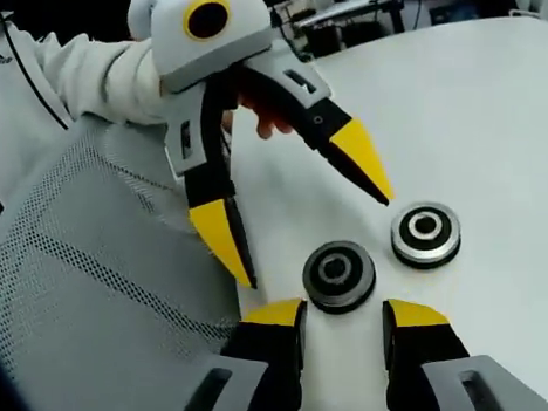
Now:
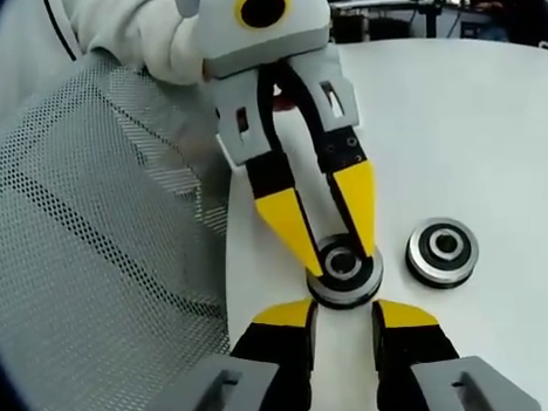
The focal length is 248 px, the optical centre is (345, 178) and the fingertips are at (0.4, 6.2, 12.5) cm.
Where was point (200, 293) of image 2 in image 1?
[222, 318]
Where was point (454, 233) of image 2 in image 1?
[432, 214]
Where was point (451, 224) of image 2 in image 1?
[428, 206]
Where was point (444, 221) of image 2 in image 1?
[421, 205]
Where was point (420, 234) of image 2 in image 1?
[400, 221]
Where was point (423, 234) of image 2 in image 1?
[402, 221]
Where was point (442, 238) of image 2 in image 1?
[420, 221]
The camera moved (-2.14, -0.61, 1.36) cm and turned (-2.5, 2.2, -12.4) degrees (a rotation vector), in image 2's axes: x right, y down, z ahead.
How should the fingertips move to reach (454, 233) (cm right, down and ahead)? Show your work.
Match in image 1: (432, 214)
Lens distortion: too large to triangulate
Estimated depth ~ 13.2 cm
Right of the camera ~ 6.4 cm
Down from the camera ~ 3.2 cm
Offset = (right, down, depth) - fingertips = (6.4, 3.2, 13.2) - (0.4, 6.2, 12.5) = (6.0, -3.0, 0.7) cm
Between the fingers? no
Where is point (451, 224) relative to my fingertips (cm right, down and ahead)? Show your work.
Match in image 1: (428, 206)
Lens distortion: too large to triangulate
Estimated depth ~ 14.0 cm
Right of the camera ~ 6.5 cm
Down from the camera ~ 2.8 cm
Offset = (right, down, depth) - fingertips = (6.5, 2.8, 14.0) - (0.4, 6.2, 12.5) = (6.1, -3.4, 1.5) cm
Between the fingers? no
